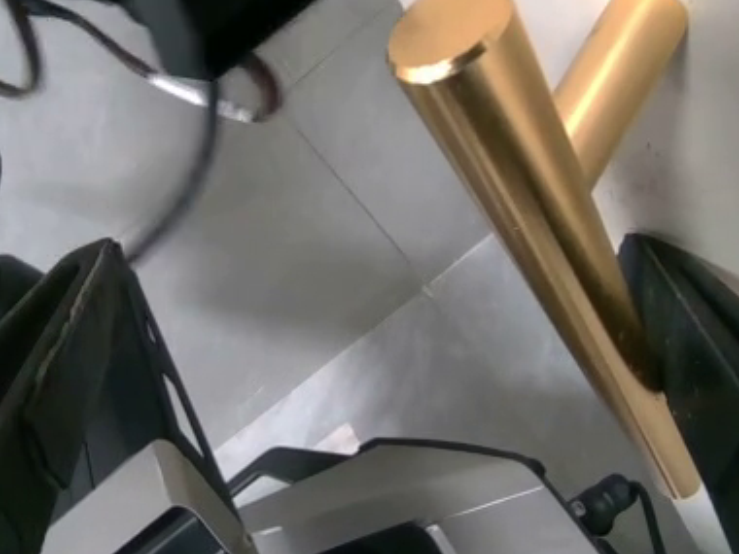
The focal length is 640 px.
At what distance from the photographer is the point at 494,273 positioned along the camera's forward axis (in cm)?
89.0

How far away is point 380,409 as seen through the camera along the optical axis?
0.909m

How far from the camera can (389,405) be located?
90.1 centimetres

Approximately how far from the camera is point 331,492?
0.703 m

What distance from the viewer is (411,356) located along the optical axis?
0.909m

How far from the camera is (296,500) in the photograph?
707mm

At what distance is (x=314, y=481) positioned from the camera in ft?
2.373

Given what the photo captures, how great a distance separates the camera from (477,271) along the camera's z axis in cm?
90.2
